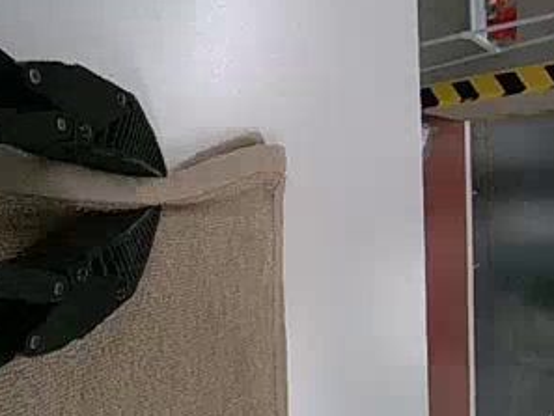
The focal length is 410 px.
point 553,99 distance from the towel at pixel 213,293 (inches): 88.8
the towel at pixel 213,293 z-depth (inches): 9.0
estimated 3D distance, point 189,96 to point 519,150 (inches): 161.6
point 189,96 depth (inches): 8.4
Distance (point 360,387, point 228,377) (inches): 5.8
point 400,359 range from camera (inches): 14.9
